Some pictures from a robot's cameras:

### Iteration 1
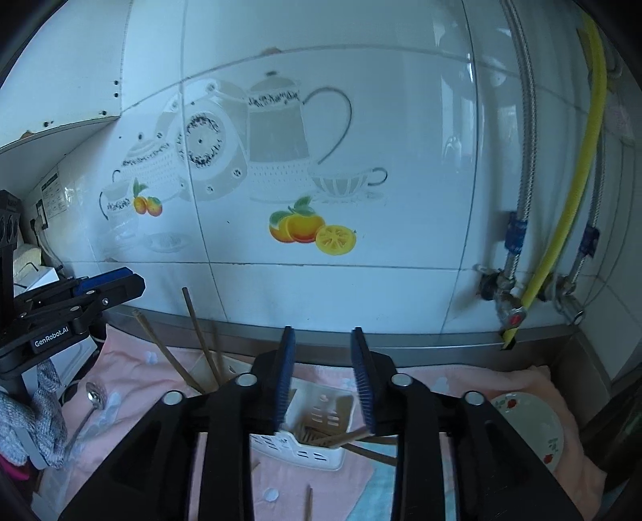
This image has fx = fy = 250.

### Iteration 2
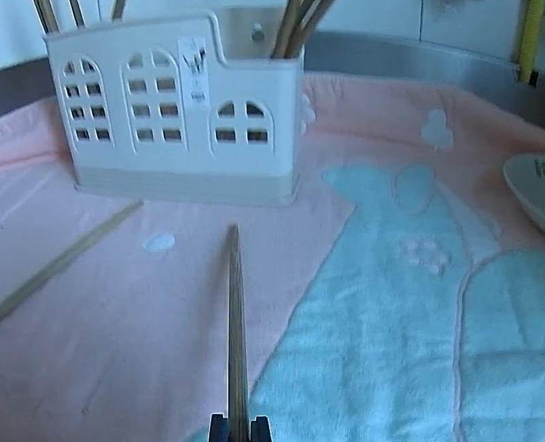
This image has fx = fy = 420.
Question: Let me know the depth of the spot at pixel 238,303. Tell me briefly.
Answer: It's 21.2 cm away.

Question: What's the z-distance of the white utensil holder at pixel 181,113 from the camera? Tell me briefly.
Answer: About 28.5 cm from the camera.

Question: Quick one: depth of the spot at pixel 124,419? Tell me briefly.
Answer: It's about 15.4 cm away.

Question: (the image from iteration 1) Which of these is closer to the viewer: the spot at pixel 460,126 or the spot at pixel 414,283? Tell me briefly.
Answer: The spot at pixel 460,126, by the look of it.

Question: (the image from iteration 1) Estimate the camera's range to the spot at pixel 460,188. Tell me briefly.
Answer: 22.4 cm, roughly.

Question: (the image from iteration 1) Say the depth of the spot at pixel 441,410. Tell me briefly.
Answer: I'd estimate 6.8 cm.

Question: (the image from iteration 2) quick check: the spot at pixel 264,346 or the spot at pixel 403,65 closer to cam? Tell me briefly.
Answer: Going with the spot at pixel 264,346.

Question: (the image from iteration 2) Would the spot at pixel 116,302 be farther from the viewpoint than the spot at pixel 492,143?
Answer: no

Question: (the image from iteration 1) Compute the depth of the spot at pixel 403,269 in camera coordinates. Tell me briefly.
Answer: 28.5 cm from the camera.

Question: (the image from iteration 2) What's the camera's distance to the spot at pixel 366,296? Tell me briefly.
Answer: I'd estimate 22.6 cm.

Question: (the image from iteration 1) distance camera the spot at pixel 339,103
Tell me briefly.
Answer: About 20.1 cm from the camera.

